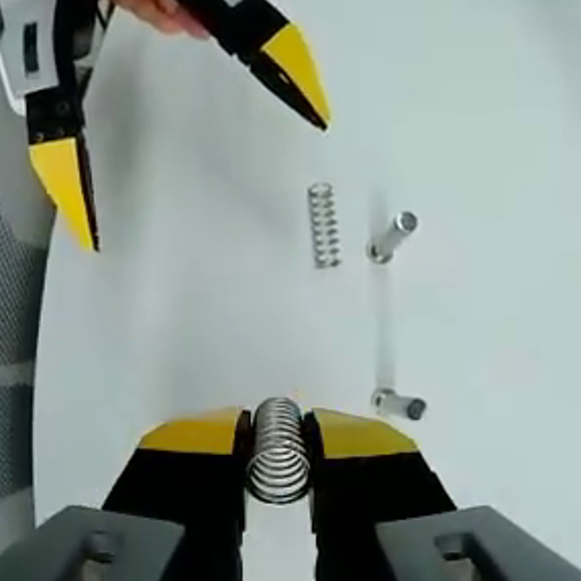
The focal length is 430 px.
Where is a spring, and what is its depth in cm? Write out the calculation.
Pixel: (327, 243)
Edges: (319, 183), (329, 268)
Span in pixels = sqrt((329 - 319)**2 + (268 - 183)**2) = 86 px
True span ~ 5.8 cm
Distance = focal length * true span / span in pixels = 430 * 5.8 / 86 = 29.0 cm
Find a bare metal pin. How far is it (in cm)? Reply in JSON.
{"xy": [386, 243], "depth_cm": 24.9}
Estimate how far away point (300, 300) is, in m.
0.26
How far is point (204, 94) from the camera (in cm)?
31.3
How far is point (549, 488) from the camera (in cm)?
21.0
